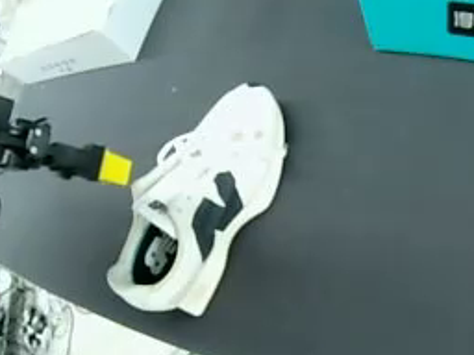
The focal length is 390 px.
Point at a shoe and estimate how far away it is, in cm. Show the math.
Position in the image: (213, 178)
Edge pixels: (155, 170), (245, 225)
Size in pixels = √((245 − 155)² + (225 − 170)²) = 105 px
Real size ≈ 11.9 cm
Distance from the camera = focal length × real size ÷ size in pixels = 390 × 11.9 ÷ 105 = 44.2 cm
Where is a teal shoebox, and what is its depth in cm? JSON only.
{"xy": [436, 8], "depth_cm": 33.7}
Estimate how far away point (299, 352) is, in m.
0.42
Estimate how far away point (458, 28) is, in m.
0.36
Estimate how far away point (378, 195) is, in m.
0.42
